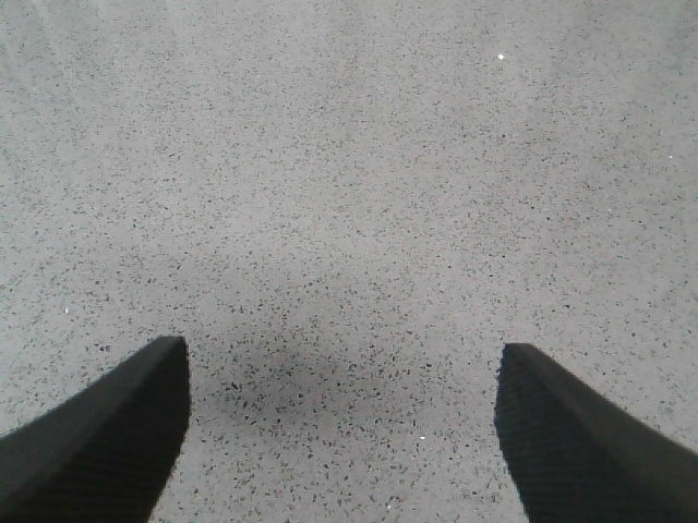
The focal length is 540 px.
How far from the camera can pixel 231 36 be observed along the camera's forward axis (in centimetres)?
50.6

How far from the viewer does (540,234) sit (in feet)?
1.289

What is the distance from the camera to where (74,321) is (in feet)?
1.114

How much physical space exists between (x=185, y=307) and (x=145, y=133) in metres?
0.166

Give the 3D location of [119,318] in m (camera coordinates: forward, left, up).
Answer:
(0.342, 0.143, -0.044)

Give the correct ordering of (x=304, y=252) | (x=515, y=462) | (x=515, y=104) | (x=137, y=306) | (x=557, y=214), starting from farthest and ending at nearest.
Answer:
1. (x=515, y=104)
2. (x=557, y=214)
3. (x=304, y=252)
4. (x=137, y=306)
5. (x=515, y=462)

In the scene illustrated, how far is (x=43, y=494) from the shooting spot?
69 mm

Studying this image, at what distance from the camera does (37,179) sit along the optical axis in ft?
1.319

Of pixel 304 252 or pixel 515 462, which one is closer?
pixel 515 462

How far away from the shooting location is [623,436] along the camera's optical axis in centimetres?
8.2

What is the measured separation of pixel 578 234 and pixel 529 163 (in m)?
0.072

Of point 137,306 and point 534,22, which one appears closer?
point 137,306

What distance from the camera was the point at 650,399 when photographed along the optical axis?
328 mm

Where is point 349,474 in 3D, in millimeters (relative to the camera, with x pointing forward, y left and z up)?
(296, -2, -124)

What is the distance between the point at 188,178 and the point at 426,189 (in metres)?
0.182

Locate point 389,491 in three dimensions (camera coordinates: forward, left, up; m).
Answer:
(0.293, -0.024, -0.132)

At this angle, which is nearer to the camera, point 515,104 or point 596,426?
point 596,426

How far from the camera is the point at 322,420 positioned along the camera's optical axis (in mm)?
311

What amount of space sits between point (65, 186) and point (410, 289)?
0.263 metres

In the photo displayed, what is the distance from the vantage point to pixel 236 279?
36.1 cm

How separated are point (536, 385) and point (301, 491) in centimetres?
22.4

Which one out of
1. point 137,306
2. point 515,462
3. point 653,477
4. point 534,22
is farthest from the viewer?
point 534,22

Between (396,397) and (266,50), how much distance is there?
33.9 centimetres
